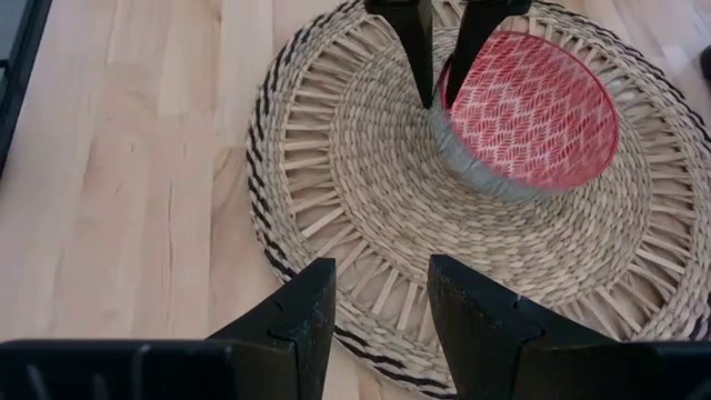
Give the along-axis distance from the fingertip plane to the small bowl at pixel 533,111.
About 6.9 in.
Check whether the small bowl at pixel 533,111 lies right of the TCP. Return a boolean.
True
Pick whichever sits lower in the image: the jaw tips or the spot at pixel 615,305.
The spot at pixel 615,305.
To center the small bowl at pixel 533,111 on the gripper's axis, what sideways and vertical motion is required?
Right: 4.8 in and up: 1.0 in.
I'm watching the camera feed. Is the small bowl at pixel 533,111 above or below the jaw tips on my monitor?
Above.
